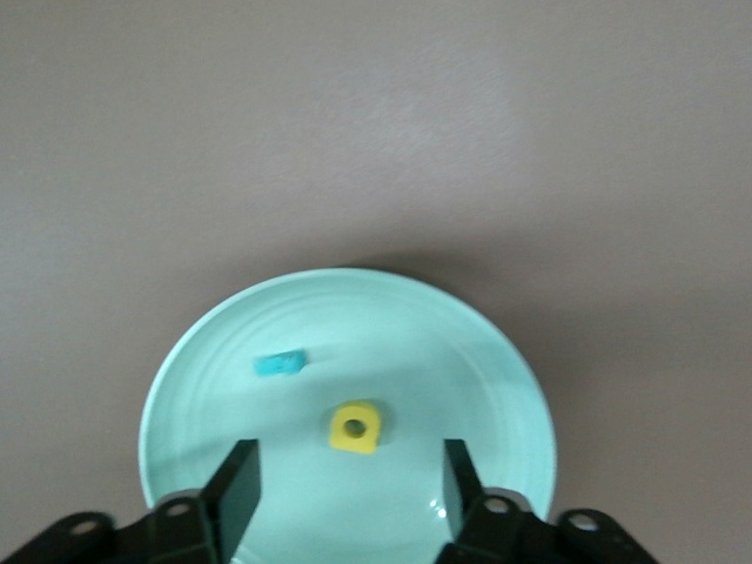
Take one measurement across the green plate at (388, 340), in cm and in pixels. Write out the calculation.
Physical size ≈ 18.6 cm
Edge pixels: (143, 416), (549, 416)
Size in pixels = 549 - 143 = 406 px
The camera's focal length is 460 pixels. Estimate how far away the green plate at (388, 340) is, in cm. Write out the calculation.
Depth = focal length × physical size / size in pixels = 460 × 18.6 / 406 = 21.1 cm
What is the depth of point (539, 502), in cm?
21.6
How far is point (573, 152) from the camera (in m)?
0.208
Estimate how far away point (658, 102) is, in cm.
20.3
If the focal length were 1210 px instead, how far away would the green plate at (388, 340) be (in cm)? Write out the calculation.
Depth = focal length × physical size / size in pixels = 1210 × 18.6 / 406 = 55.4 cm
